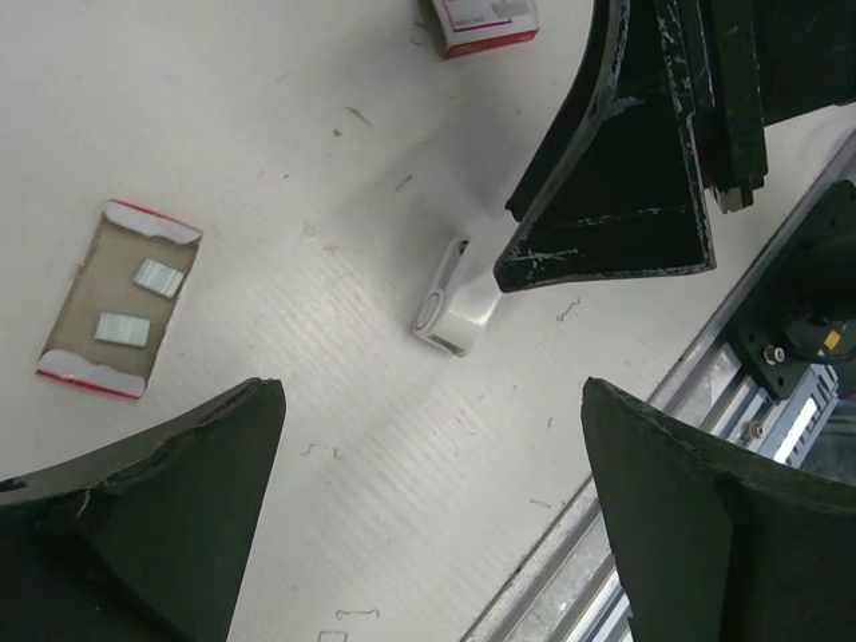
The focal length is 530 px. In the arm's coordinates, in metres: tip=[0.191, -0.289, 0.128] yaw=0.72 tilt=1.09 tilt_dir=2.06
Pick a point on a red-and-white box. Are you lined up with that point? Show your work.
Red-and-white box: pixel (476, 26)
Where the gripper would land if it went straight down: (337, 398)
Error right in the image: about 0.064 m
Error up in the image: about 0.205 m
Image right, in the arm's axes = (cos(yaw), sin(yaw)) = (cos(0.72), sin(0.72)) = (0.752, 0.659)
Image up, in the arm's axes = (-sin(yaw), cos(yaw)) = (-0.659, 0.752)
Move = error right * image right + error up * image up = 0.064 * (0.752, 0.659) + 0.205 * (-0.659, 0.752) = (-0.087, 0.196) m
Target = tip + move = (0.191, -0.289) + (-0.087, 0.196) = (0.104, -0.093) m
Distance to move = sqrt((-0.087)^2 + 0.196^2) = 0.214 m
Lined up (within 0.02 m)? 0.214 >= 0.02, so no
